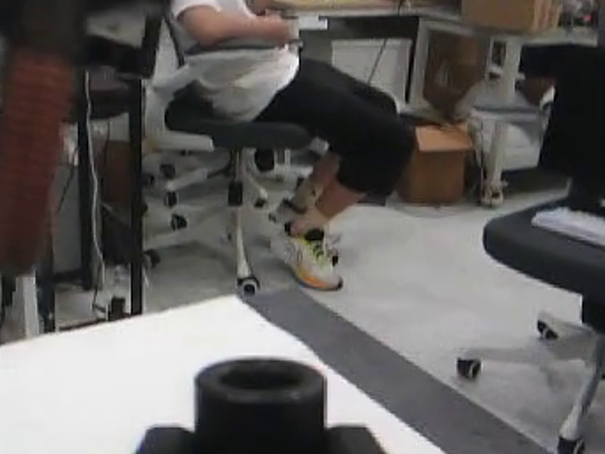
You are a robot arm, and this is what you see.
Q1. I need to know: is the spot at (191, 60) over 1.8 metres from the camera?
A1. Yes.

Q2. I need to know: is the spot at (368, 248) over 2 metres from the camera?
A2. Yes.

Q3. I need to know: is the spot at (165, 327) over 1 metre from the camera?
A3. No.

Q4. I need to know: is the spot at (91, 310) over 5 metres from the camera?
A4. No.

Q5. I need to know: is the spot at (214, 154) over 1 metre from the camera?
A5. Yes.

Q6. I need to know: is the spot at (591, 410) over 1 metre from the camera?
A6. Yes.

